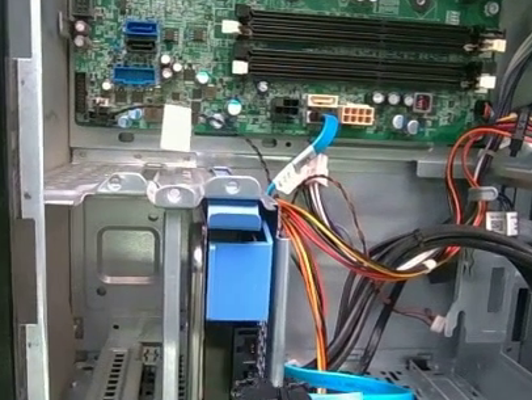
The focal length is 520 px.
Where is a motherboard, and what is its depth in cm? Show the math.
Pixel: (269, 13)
Endpoints: (71, 14), (497, 20)
Size in the image = sqrt((497 - 71)**2 + (20 - 14)**2) = 426 px
Actual size ~ 24.9 cm
Distance from the camera = focal length * actual size / size in the image = 520 * 24.9 / 426 = 30.4 cm
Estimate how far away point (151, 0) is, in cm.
28.9
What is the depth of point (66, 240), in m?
0.308
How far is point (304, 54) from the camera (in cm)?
29.8
